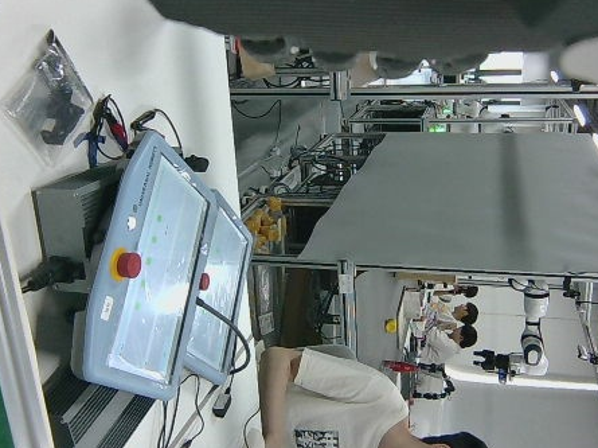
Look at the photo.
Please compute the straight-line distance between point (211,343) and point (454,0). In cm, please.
Approx. 98.0 cm.
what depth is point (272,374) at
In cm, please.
Approx. 151.9 cm.
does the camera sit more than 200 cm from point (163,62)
No.
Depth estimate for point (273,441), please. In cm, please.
Approx. 143.1 cm.
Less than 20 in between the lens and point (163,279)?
No.
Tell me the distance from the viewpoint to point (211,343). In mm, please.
Approx. 1024 mm.
